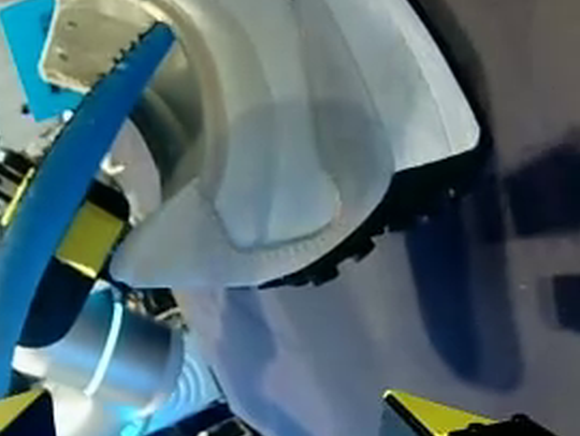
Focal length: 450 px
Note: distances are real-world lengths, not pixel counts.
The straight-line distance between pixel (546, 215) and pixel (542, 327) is 0.044 meters.
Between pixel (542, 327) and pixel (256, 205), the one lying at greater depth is pixel (542, 327).
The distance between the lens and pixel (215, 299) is 0.600 meters.
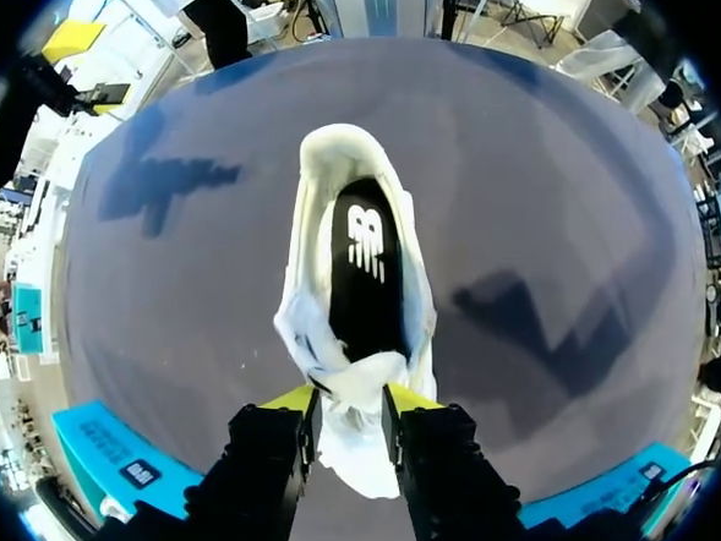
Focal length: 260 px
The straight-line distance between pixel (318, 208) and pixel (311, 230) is 0.015 meters.
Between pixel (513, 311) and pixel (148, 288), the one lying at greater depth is pixel (148, 288).
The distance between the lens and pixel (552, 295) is 0.208 meters.
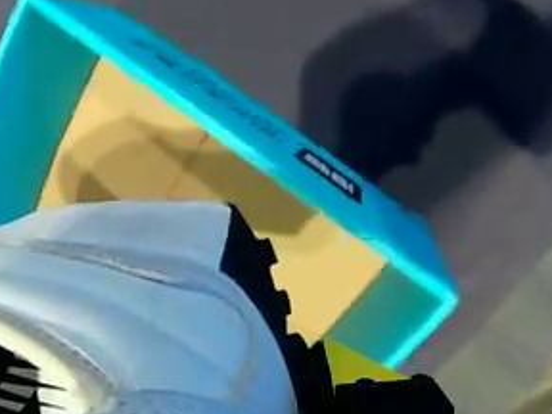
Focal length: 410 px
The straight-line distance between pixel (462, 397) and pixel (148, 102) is 0.466 meters.
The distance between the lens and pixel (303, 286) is 0.389 meters.
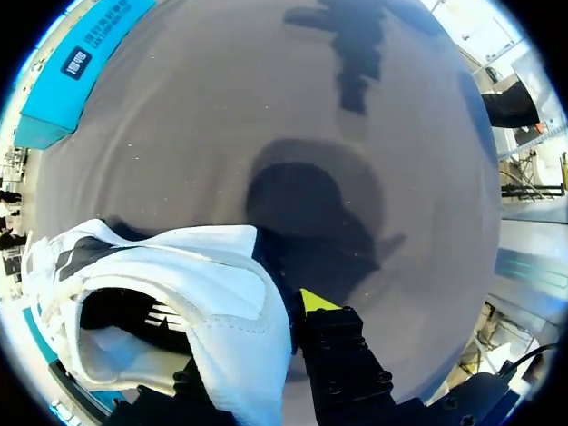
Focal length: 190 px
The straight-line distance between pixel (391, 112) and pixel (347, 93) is 0.042 meters.
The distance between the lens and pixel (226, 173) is 0.137 meters.
